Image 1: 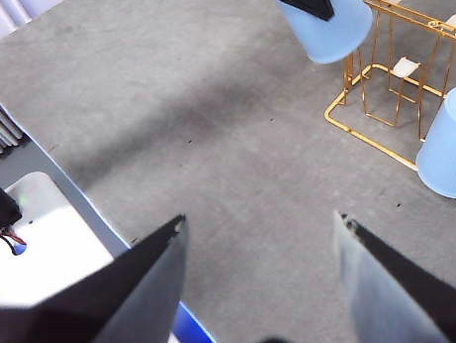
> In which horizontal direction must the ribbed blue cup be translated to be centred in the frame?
left
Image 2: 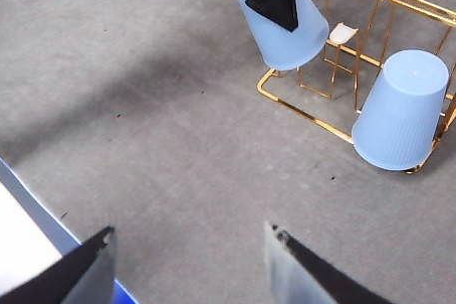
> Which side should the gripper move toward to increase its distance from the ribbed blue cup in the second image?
left
